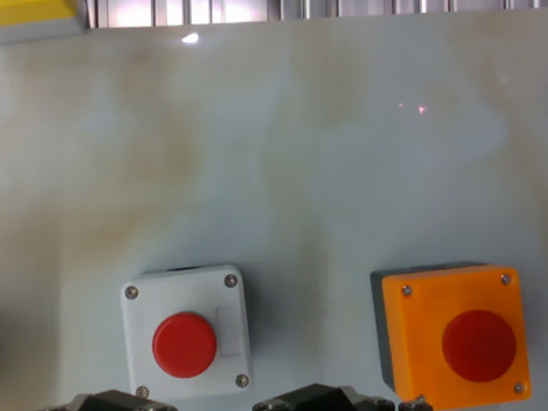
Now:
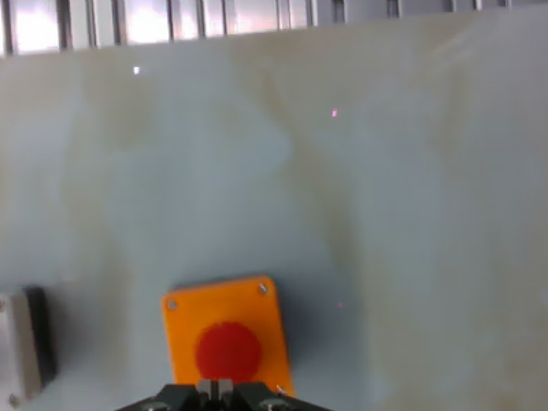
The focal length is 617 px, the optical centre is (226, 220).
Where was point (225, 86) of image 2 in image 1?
[438, 66]
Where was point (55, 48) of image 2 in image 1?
[261, 17]
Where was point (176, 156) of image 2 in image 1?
[382, 137]
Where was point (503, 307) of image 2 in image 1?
out of view
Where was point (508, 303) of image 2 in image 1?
out of view
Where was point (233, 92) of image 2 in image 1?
[446, 72]
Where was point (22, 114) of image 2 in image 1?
[224, 85]
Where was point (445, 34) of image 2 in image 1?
out of view
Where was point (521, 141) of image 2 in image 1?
out of view
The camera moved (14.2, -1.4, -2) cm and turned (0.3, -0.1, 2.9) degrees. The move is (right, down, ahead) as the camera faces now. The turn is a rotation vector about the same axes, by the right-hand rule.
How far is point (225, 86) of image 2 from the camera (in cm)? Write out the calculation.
Same point in image 1: (438, 66)
Lens distortion: small
With the camera's turn undone = (438, 66) rotated by (-0.3, 0.1, -2.9) degrees = (431, 59)
Parallax in x = 431 − 225 = 206 px
Pixels from centre = 431 − 226 = 205 px
Depth = (focal length × move right − pixels from centre × move ahead) / parallax = (617 × 14.2 − 205 × (-2)) / 206 = (8761.4 − (-410)) / 206 = 9171.4 / 206 = 44.5 cm
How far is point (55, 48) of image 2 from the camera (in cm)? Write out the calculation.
Same point in image 1: (261, 17)
Lens distortion: small
With the camera's turn undone = (261, 17) rotated by (-0.3, 0.1, -2.9) degrees = (252, 19)
Parallax in x = 252 − 55 = 197 px
Pixels from centre = 252 − 226 = 26 px
Depth = (focal length × move right − pixels from centre × move ahead) / parallax = (617 × 14.2 − 26 × (-2)) / 197 = (8761.4 − (-52)) / 197 = 8813.4 / 197 = 44.7 cm
